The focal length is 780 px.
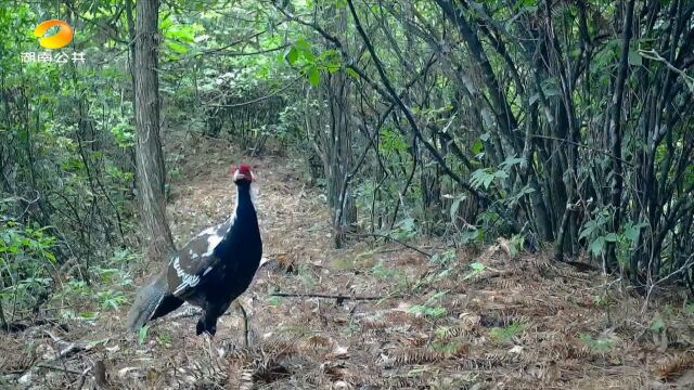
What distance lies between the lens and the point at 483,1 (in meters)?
5.53

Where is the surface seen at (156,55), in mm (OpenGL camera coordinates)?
(-1883, 1379, -7703)

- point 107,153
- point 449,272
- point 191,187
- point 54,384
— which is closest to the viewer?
point 54,384

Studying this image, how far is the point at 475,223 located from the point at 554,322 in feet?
7.28

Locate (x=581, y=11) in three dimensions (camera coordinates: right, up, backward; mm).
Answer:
(1512, 1184, -5016)

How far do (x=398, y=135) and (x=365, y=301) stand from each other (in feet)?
8.94

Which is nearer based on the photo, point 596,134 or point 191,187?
point 596,134

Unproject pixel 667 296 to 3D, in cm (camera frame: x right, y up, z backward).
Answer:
(214, -68, -520)

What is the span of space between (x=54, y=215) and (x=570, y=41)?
21.3 ft

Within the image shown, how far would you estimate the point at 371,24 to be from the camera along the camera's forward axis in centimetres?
848

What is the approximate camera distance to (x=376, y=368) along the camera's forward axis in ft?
14.2

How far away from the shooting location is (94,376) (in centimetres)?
409

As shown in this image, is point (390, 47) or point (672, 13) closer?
point (672, 13)

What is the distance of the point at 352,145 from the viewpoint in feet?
31.5

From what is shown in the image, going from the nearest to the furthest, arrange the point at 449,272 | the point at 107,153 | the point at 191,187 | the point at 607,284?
the point at 607,284, the point at 449,272, the point at 107,153, the point at 191,187

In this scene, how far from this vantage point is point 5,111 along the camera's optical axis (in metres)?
8.74

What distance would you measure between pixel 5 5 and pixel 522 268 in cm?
597

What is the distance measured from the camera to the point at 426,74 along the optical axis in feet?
25.4

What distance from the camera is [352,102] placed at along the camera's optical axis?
29.3 ft

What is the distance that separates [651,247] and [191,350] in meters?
3.08

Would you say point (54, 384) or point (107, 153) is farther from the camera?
point (107, 153)

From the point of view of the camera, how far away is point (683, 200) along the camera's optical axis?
5.07 m

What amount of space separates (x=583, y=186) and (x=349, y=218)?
394 cm
